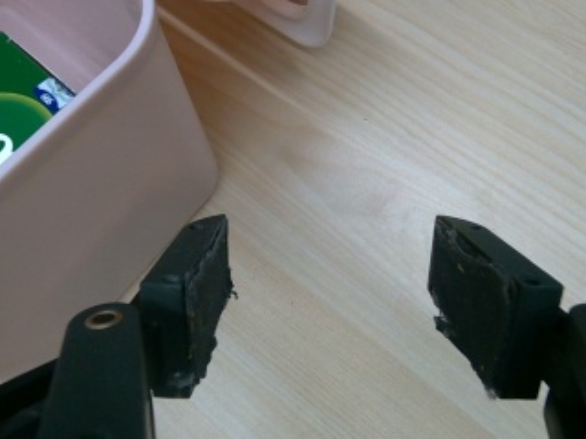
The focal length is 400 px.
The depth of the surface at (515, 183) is 23cm.
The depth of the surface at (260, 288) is 21cm.
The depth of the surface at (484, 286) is 8cm.
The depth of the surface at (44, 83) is 16cm.
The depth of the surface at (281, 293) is 21cm.
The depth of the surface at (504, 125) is 24cm.
